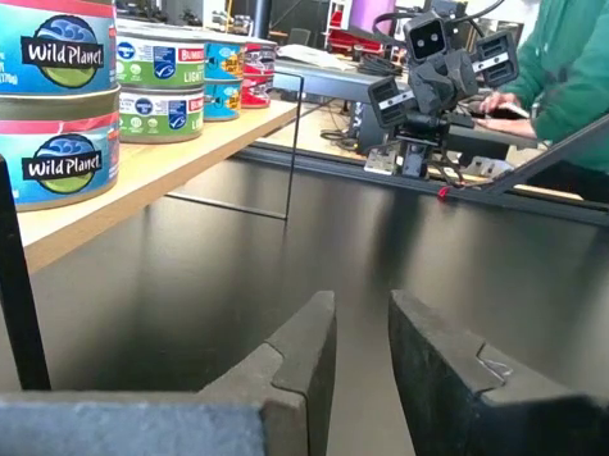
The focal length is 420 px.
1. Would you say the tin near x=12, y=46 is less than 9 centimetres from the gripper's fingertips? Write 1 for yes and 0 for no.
0
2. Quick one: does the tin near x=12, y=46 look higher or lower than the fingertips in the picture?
higher
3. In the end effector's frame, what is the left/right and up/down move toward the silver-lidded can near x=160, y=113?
11.4 centimetres left, 3.9 centimetres up
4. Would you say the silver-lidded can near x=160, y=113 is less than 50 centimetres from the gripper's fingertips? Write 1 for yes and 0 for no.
1
